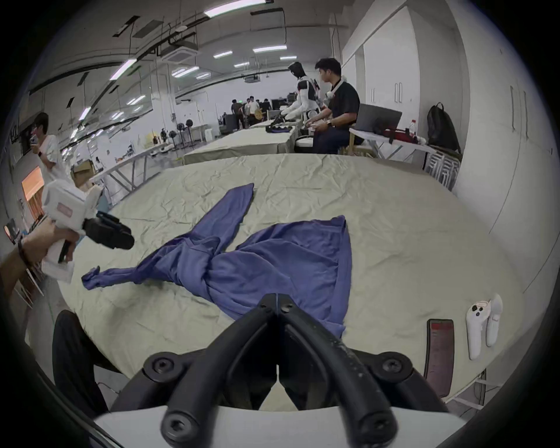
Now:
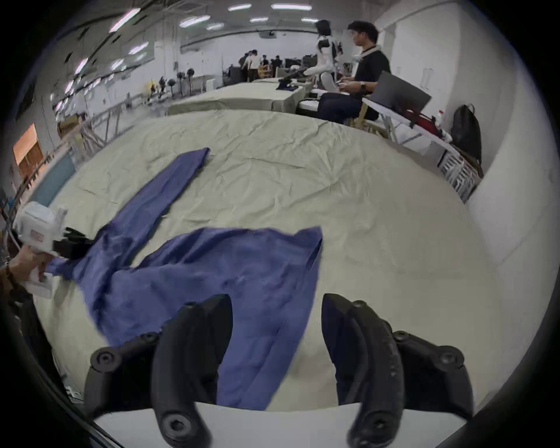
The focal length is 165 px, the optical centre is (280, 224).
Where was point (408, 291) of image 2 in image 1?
[407, 240]
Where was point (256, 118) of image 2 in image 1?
[274, 160]
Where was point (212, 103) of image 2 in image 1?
[225, 151]
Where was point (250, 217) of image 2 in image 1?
[300, 217]
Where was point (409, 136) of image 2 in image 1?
[393, 150]
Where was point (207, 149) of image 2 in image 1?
[253, 184]
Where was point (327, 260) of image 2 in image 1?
[352, 230]
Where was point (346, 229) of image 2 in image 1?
[358, 215]
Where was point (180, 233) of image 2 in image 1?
[259, 229]
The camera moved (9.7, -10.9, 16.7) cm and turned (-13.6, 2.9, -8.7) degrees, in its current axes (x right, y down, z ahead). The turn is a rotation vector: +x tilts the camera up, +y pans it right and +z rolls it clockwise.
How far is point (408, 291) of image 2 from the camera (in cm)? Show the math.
In image 1: (407, 240)
Lens distortion: too large to triangulate
Depth by eye ~ 21.3 cm
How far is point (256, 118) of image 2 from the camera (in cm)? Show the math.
In image 1: (274, 160)
Lens distortion: too large to triangulate
Depth by eye ~ 62.3 cm
